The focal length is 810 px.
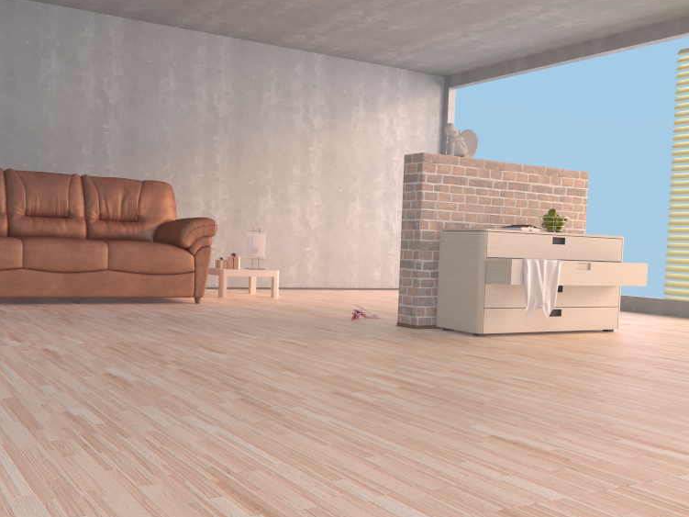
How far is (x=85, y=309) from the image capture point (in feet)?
17.8

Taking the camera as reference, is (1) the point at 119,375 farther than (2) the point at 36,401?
Yes

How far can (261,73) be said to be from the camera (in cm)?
830

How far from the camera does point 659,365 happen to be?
11.8 ft

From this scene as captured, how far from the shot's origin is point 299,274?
8.58m

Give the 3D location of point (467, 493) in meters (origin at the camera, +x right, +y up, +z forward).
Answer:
(0.25, -0.47, 1.61)

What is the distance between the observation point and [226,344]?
3.83 m

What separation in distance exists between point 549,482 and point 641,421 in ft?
2.60

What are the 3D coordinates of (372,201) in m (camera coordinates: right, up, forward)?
(0.32, 0.63, 9.01)

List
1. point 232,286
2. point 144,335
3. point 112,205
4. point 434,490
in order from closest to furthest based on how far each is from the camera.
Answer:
1. point 434,490
2. point 144,335
3. point 112,205
4. point 232,286

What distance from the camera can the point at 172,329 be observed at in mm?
4415

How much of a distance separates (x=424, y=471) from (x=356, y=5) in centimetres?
568

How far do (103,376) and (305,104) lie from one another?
6066mm

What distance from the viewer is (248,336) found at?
419 centimetres

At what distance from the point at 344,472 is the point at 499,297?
3009 mm

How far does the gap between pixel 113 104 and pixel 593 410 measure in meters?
6.10

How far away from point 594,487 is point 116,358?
7.07 ft

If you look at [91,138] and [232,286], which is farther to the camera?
[232,286]

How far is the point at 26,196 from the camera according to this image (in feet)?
20.4

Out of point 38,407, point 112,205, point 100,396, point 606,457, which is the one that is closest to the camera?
point 606,457

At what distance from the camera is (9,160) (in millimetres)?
7136

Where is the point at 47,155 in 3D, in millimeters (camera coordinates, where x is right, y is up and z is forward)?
(-2598, 896, 7288)

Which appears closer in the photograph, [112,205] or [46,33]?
[112,205]
